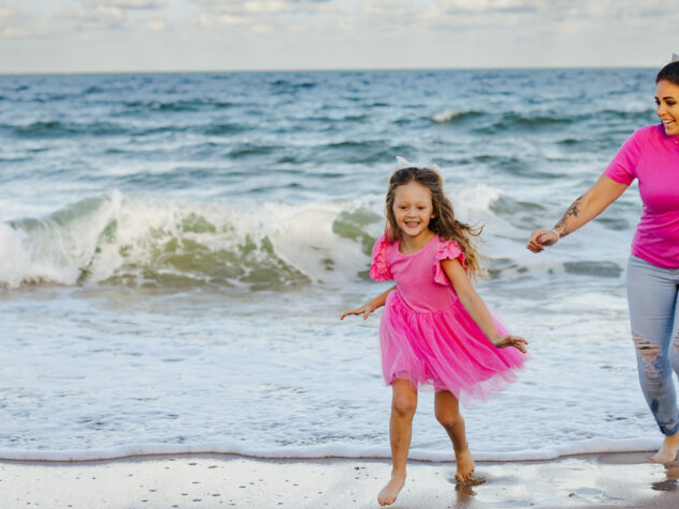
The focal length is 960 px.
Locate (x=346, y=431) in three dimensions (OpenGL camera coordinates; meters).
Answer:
(0.04, -0.89, -4.88)

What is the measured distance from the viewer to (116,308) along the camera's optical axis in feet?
28.1

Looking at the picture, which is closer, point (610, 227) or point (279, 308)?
point (279, 308)

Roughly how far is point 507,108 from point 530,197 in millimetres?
17803

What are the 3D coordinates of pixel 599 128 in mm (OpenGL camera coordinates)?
(6657, 3217, -24303)

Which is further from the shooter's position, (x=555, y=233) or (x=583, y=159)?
(x=583, y=159)

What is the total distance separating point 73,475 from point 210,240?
6953 millimetres

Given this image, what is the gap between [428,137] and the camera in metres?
23.3

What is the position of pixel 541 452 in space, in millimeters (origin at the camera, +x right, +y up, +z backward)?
(941, -922, -4472)

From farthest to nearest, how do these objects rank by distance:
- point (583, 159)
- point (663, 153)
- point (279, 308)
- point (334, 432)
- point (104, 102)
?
point (104, 102), point (583, 159), point (279, 308), point (334, 432), point (663, 153)

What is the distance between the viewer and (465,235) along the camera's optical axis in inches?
159

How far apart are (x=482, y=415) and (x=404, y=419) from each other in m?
1.23

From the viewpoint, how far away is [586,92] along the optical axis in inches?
1679

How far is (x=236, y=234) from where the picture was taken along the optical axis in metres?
11.3

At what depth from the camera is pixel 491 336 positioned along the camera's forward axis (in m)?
3.77

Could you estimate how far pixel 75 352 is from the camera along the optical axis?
267 inches

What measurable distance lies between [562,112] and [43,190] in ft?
56.5

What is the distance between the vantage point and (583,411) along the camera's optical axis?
16.7 feet

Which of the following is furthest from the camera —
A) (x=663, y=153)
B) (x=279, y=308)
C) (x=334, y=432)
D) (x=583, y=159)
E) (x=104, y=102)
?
(x=104, y=102)

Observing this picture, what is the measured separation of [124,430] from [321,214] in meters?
7.02

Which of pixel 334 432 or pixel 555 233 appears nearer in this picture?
pixel 555 233

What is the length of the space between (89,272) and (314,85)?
44.4m

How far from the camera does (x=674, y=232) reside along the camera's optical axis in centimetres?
398
